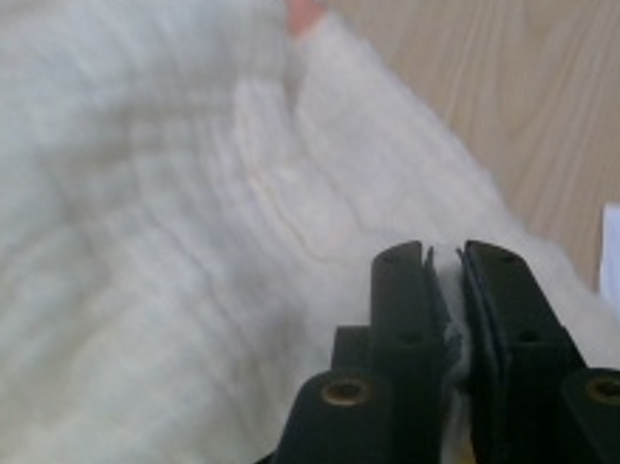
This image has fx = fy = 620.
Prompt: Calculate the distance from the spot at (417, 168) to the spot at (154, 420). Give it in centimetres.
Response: Around 8.9 cm

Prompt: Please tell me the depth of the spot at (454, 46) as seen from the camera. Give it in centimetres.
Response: Around 17.8 cm

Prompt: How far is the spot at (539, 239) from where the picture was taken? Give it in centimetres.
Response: Around 14.9 cm

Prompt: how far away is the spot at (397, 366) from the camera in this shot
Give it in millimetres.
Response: Around 74 mm

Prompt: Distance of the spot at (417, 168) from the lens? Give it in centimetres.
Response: Around 15.5 cm

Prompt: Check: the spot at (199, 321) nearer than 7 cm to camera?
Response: No

